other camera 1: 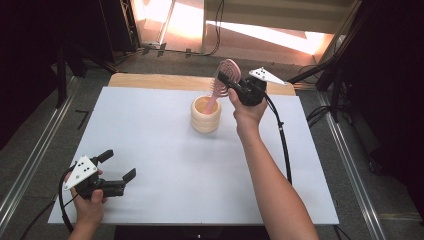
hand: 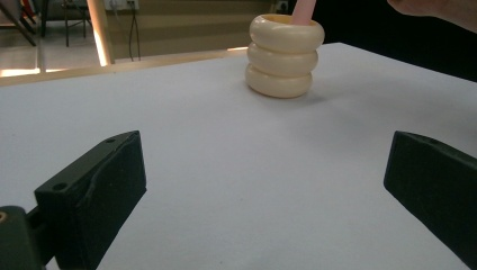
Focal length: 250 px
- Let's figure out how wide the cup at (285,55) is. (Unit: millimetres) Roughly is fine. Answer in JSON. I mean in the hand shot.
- {"estimate_mm": 100}
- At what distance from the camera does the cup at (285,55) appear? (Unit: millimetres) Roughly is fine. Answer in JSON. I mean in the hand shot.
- {"estimate_mm": 320}
